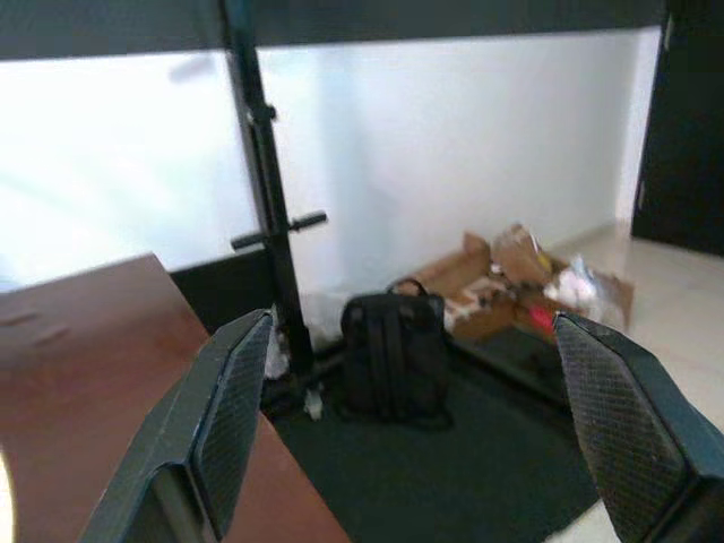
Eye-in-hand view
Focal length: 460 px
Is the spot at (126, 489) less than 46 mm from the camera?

No

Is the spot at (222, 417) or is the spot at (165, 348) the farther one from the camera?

spot at (165, 348)

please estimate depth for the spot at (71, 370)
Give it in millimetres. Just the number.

408

